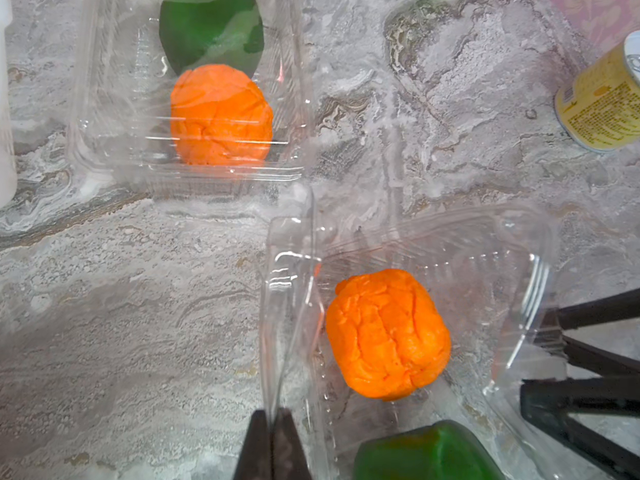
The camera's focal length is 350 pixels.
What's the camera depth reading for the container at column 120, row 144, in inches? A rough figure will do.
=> 9 in.
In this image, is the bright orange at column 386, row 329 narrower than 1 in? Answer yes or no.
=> No.
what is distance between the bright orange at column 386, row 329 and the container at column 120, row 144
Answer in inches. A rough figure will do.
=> 8 in.
